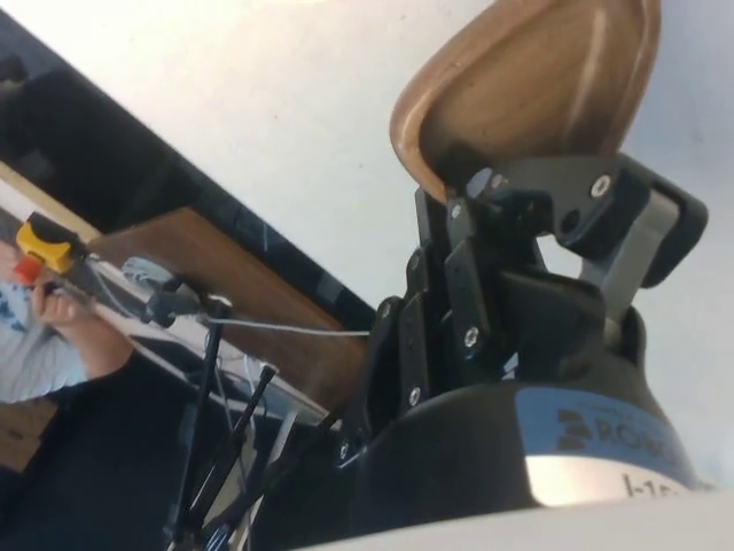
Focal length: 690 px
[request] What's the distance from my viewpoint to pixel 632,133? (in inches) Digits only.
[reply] 14.3
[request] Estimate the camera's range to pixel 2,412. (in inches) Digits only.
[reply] 108.4
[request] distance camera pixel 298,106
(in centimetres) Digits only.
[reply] 47.0
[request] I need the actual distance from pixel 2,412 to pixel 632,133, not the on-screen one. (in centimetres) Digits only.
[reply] 291.5
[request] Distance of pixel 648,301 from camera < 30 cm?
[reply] no
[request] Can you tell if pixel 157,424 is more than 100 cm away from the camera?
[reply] yes
